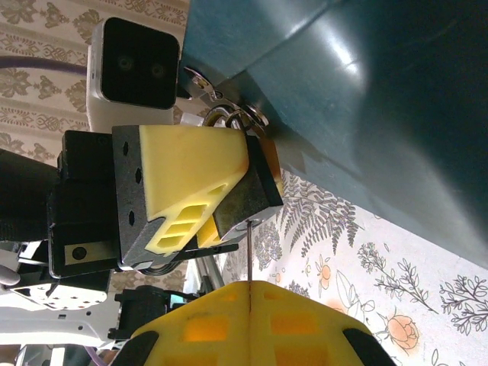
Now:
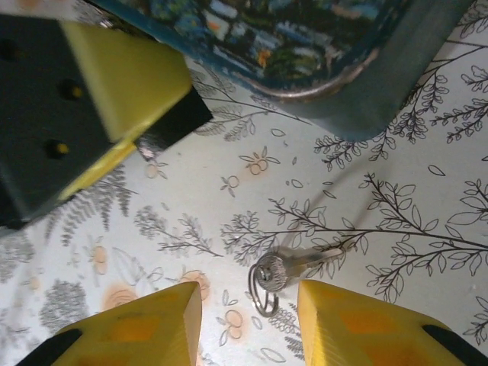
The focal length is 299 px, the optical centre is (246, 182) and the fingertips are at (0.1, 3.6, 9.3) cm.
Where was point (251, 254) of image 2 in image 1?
[472, 323]
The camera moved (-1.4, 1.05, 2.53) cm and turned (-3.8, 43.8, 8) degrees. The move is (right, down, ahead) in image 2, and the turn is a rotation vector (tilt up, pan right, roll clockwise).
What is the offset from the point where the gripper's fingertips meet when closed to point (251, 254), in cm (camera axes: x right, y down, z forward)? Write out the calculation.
Same point in image 1: (472, 323)
Lens distortion: small, but the point shifts too little to triangulate reliably
Estimated depth ≈ 13.5 cm
Right of the camera = (x - centre x) · depth / focal length = (251 - 246) · 13.5 / 299 = 0.2 cm
Down from the camera = (y - centre y) · depth / focal length = (254 - 182) · 13.5 / 299 = 3.3 cm
Offset = (right, down, depth) - fingertips = (0.2, 3.3, 13.5) - (0.1, 3.6, 9.3) = (0.1, -0.3, 4.2) cm
Between the fingers? no
